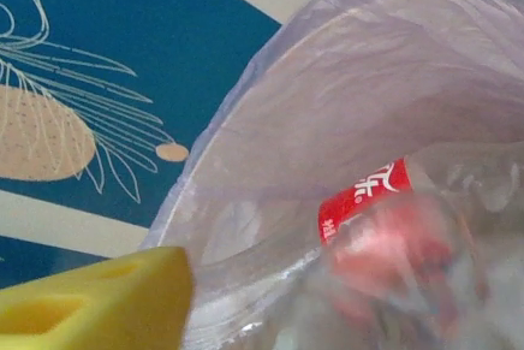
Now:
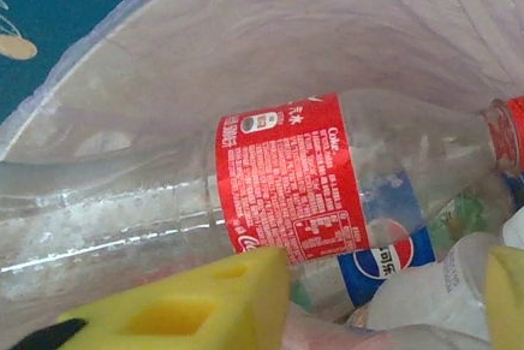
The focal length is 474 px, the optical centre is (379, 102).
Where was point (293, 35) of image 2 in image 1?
[368, 92]
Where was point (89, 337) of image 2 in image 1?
on the gripper
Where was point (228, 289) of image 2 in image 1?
on the gripper
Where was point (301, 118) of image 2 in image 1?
moved
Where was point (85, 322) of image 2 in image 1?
on the gripper
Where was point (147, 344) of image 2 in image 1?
on the gripper
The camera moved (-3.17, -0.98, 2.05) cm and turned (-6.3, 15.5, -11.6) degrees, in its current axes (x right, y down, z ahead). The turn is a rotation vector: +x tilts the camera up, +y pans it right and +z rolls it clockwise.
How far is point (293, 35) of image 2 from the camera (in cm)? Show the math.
Match in image 1: (368, 92)
Lens distortion: small
Without the rotation = (368, 92) rotated by (6.3, -15.5, 11.6) degrees = (244, 22)
Disparity in x = 244 − 293 = -49 px
Pixels from centre = 244 − 379 = -135 px
Depth = (focal length × move right − pixels from centre × move ahead) ÷ disparity = (474 × (-3.17) − (-135) × 2.05) ÷ (-49) = (-1502.58 − (-276.75)) ÷ (-49) = -1225.83 ÷ (-49) = 25.0 cm
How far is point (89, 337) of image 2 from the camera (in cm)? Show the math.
Match in image 1: it moves with the camera, so can't triangulate
Estimated depth ≈ 6.1 cm
